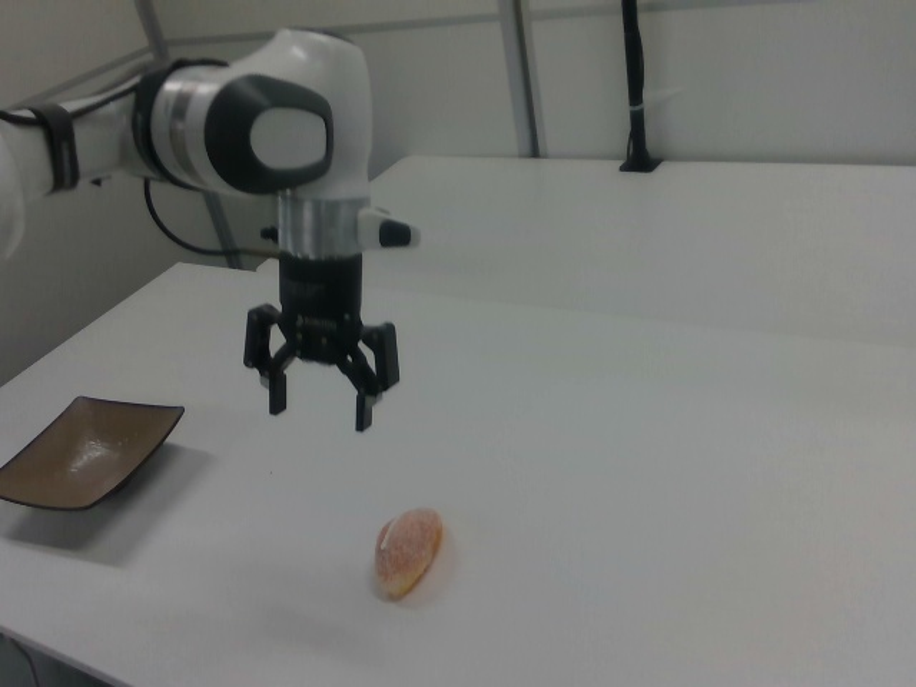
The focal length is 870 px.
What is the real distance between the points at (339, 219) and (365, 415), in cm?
18.6
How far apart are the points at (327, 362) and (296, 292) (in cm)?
7.7
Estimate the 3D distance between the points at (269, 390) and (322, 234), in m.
0.183
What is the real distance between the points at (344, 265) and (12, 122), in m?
0.275
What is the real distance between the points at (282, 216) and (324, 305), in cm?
8.4
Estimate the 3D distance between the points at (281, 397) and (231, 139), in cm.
28.7
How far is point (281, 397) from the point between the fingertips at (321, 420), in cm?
4.6
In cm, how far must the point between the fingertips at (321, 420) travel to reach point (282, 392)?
4.8
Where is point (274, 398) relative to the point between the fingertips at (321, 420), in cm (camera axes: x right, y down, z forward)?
-4.5, -2.1, -0.1
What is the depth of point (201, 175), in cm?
66.6
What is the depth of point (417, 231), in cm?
78.7
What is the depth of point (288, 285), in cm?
76.6
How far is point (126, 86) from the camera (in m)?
0.705
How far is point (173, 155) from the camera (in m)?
0.671
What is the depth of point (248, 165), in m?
0.650
